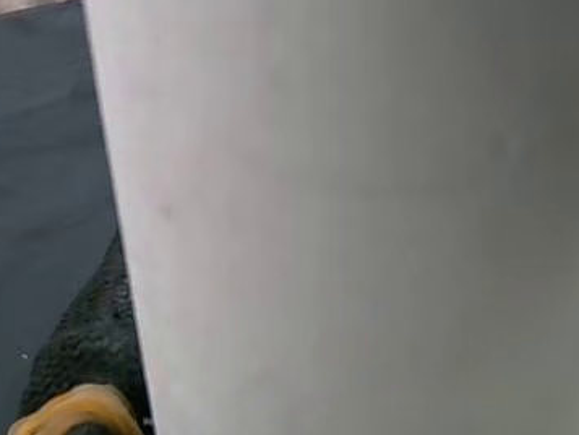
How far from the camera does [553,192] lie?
47 millimetres

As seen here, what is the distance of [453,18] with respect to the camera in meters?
0.041

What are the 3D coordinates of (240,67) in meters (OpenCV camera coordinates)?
(-0.003, -0.011, 0.045)

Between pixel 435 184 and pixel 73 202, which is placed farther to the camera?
pixel 73 202

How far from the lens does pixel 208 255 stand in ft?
0.180

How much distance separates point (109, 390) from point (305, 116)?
0.039m

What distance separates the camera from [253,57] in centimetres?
4.5

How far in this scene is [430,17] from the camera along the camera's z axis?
0.041 metres

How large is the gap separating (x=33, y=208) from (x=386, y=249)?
1.071ft

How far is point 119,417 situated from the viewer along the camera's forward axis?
6.9 centimetres

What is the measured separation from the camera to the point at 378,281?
0.051m

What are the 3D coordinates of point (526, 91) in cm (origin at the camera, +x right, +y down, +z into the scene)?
(1.6, -0.8, 4.3)

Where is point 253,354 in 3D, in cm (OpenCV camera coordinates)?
(-0.3, 1.2, 5.8)

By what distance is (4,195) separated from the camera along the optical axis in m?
0.352

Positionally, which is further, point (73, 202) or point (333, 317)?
point (73, 202)

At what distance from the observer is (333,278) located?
0.051 m

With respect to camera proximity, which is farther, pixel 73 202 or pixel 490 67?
pixel 73 202

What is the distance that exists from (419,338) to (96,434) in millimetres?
35
